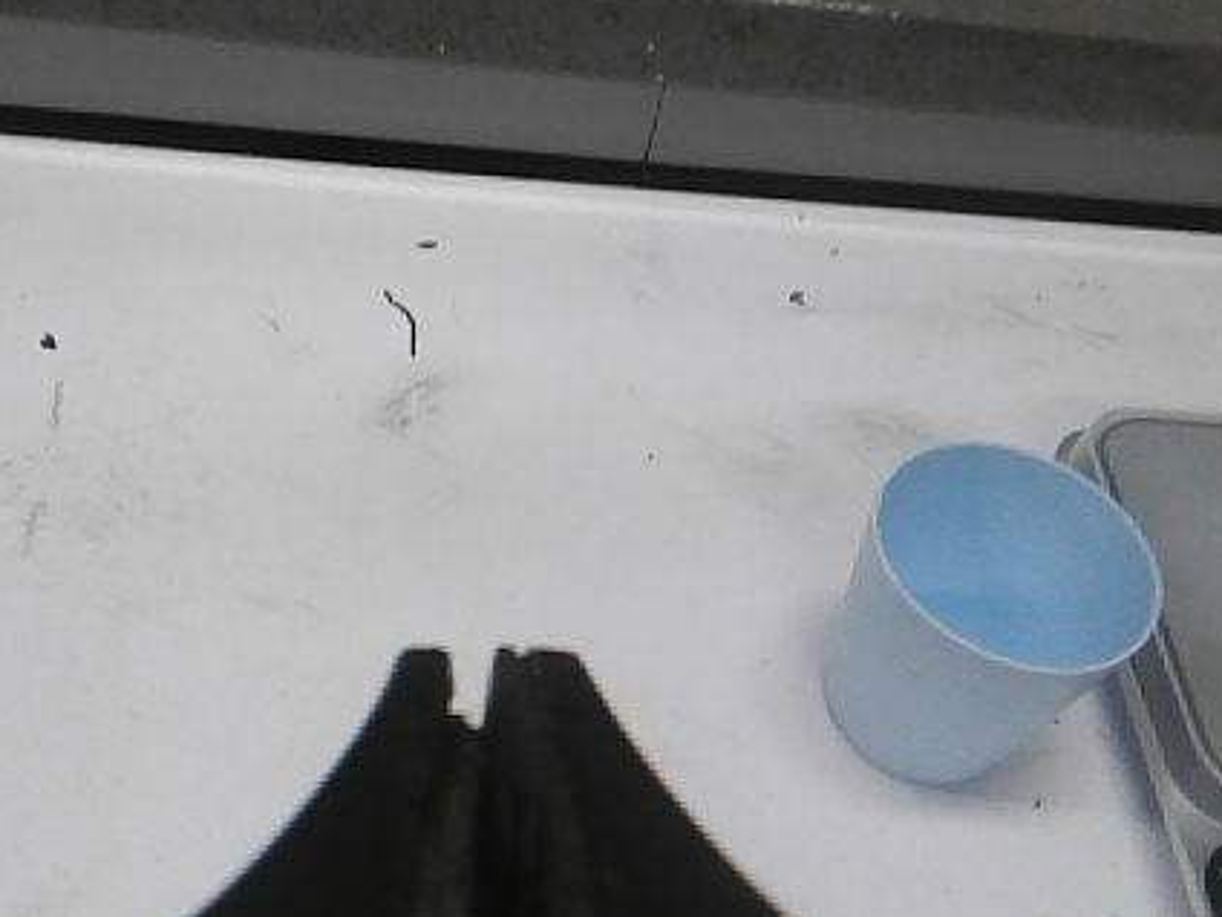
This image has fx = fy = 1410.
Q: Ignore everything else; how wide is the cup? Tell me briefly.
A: The cup has a width of 0.099 m.
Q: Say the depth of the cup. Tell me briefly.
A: In camera coordinates, the cup has a depth of 0.432 m.
